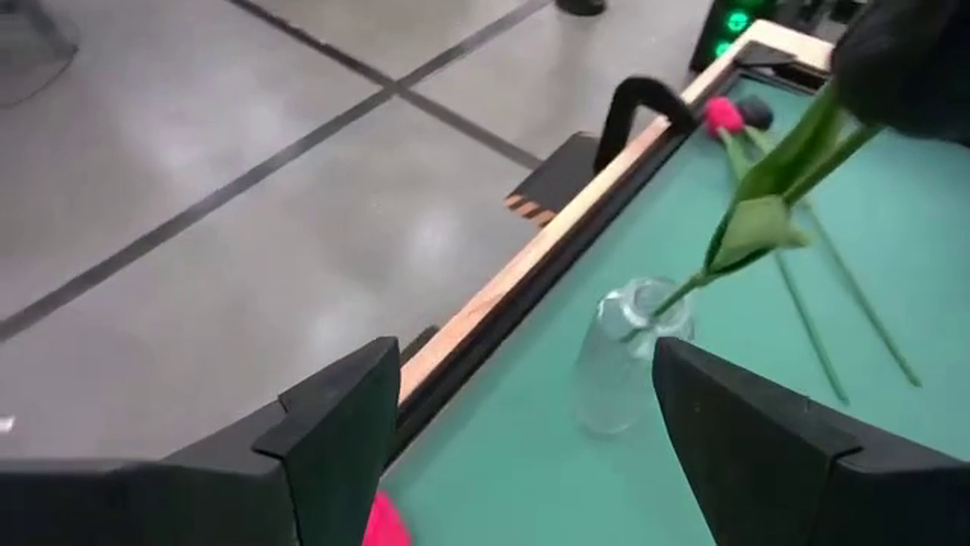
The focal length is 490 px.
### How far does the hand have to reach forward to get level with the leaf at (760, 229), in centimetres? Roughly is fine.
5 cm.

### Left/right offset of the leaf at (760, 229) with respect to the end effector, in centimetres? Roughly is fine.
7 cm right.

